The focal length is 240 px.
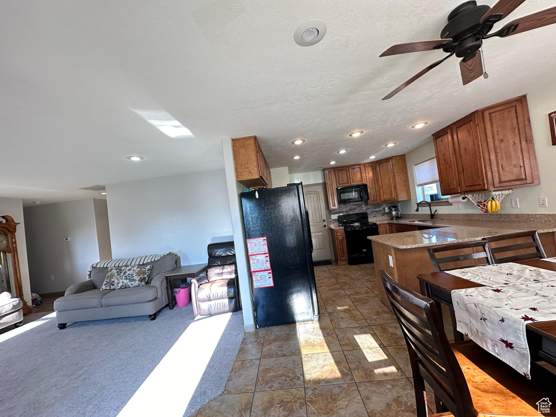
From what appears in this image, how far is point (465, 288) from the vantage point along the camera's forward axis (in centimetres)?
124

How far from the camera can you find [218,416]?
5.26 ft

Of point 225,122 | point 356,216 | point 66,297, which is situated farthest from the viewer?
point 356,216

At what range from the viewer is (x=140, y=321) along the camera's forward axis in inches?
139

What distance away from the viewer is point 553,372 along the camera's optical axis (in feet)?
5.37

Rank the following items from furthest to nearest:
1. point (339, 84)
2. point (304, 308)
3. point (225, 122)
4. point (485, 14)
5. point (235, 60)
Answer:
1. point (304, 308)
2. point (225, 122)
3. point (339, 84)
4. point (235, 60)
5. point (485, 14)

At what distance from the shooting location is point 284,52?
1428 millimetres

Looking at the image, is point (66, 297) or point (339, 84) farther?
point (66, 297)

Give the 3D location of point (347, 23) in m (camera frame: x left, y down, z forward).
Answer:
(-0.37, -0.99, 1.26)

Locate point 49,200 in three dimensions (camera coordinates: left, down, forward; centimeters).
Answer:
(550, -19, 568)

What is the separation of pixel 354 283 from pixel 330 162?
243 centimetres

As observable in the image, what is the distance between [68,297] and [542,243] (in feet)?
20.1

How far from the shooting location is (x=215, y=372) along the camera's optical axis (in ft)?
6.84

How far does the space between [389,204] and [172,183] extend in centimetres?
489

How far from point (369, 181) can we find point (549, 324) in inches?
187

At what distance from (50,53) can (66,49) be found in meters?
0.10

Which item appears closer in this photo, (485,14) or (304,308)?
(485,14)

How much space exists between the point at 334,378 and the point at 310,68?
2.30 meters

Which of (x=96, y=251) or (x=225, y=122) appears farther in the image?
(x=96, y=251)

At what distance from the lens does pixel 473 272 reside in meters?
1.48

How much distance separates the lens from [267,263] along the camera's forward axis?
9.00 feet

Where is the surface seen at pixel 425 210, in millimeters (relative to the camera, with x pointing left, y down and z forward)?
(-2881, 40, 4590)

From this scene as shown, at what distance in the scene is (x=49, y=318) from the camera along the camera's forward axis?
166 inches
